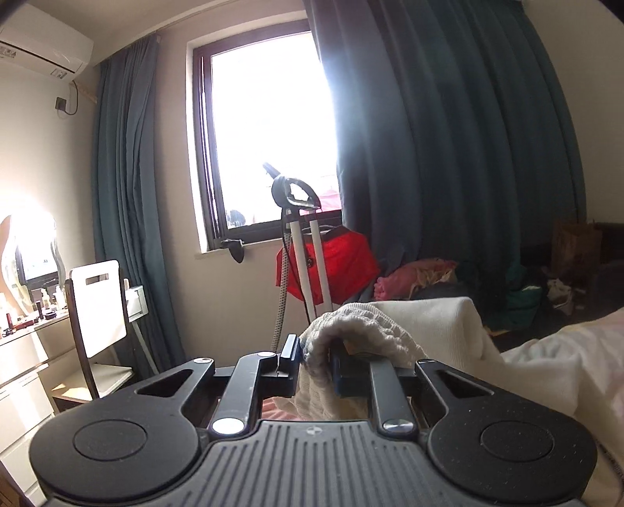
Q1. Does the camera see pixel 250,201 from a shorter distance than the garment steamer at 300,249? True or false?
A1. False.

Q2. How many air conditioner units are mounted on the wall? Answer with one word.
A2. One

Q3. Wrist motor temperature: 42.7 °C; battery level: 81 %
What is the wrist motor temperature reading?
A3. The wrist motor temperature is 42.7 °C.

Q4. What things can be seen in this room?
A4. There is a window with blue-grey curtains, a red bag, a chair, a white dressing table with a mirror, a wall-mounted air conditioner, and some white fabric in front of the gripper.

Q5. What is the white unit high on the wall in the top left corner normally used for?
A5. Cooling or heating the room

